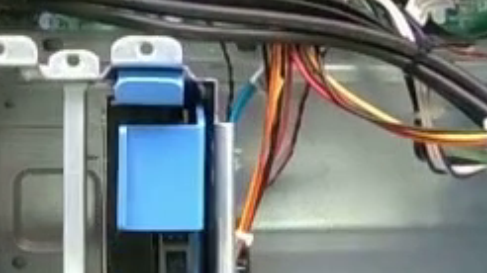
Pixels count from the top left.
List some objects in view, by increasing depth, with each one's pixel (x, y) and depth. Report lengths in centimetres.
blue plastic latch: [131, 86], 18.9 cm
blue plastic latch: [161, 169], 19.4 cm

